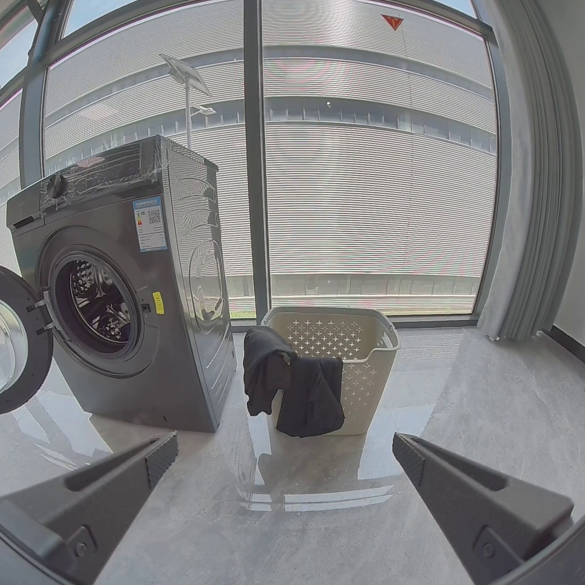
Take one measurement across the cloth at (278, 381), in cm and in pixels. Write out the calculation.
True size ≈ 24.5 cm
Endpoints: (243, 381), (341, 381)
Apparent size = 341 − 243 = 98 px
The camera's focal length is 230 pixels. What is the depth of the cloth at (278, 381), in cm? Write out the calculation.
Depth = focal length × true size ÷ apparent size = 230 × 24.5 ÷ 98 = 57.5 cm
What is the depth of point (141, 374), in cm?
60.6
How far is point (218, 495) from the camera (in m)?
0.527
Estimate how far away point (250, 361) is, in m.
0.561
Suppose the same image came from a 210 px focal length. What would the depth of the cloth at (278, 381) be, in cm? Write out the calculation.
Depth = focal length × true size ÷ apparent size = 210 × 24.5 ÷ 98 = 52.5 cm
